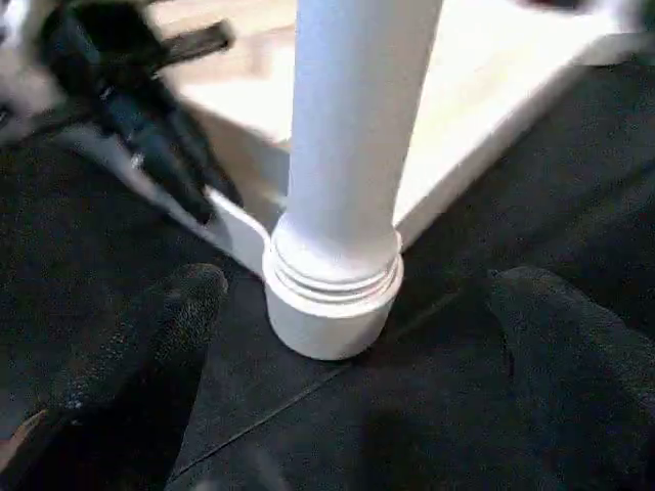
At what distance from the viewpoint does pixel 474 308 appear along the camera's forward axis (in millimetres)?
214

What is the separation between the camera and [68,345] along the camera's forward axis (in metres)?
0.19

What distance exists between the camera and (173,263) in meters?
0.23

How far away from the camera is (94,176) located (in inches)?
11.06

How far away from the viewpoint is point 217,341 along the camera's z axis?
0.638 feet

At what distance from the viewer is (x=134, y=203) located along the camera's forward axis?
0.26 metres

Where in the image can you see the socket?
(332,297)

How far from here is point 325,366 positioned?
0.615 ft
